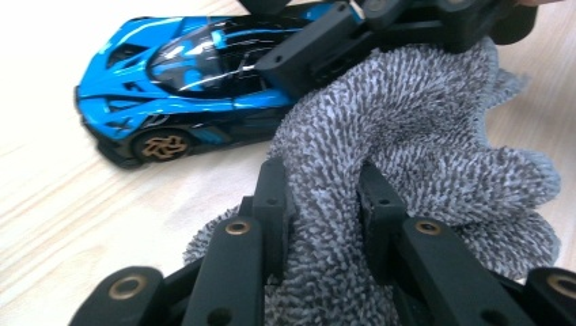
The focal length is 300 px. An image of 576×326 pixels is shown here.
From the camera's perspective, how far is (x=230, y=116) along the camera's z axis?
0.12 m

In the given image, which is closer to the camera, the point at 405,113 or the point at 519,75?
the point at 405,113

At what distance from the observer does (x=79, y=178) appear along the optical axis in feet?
0.40

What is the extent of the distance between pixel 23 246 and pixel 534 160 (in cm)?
16.7

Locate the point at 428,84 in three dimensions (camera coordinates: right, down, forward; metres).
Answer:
(0.041, -0.022, 0.085)

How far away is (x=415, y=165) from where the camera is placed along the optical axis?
0.291ft

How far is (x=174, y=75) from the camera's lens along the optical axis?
122mm

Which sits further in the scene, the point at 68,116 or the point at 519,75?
the point at 519,75

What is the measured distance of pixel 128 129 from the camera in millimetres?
111

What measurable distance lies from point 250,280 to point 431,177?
0.199ft

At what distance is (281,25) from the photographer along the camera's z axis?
132mm

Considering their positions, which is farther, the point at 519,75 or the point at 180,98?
the point at 519,75

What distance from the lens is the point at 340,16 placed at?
98 mm

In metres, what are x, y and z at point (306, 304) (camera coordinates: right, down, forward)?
(0.004, 0.032, 0.066)

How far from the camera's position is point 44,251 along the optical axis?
0.352 feet

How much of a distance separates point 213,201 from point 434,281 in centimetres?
9.4

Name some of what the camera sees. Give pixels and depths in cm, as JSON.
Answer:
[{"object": "blue car", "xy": [184, 95], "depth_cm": 11.8}]
